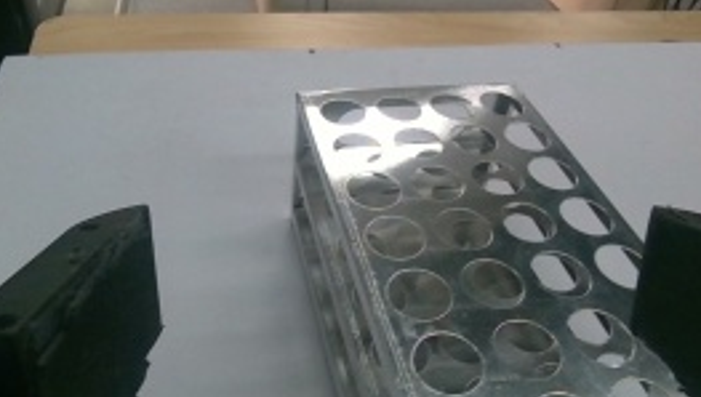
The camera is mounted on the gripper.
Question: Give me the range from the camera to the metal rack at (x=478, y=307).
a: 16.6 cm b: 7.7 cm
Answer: a: 16.6 cm

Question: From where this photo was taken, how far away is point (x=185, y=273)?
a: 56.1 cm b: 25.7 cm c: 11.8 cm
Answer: b: 25.7 cm

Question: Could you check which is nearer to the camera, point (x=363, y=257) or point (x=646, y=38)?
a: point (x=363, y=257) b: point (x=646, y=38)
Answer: a: point (x=363, y=257)

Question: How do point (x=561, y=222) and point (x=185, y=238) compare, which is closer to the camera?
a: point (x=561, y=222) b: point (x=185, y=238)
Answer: a: point (x=561, y=222)

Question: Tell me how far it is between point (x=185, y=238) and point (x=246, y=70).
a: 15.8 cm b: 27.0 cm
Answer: a: 15.8 cm

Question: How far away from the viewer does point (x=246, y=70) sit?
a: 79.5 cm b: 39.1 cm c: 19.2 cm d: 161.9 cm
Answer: b: 39.1 cm

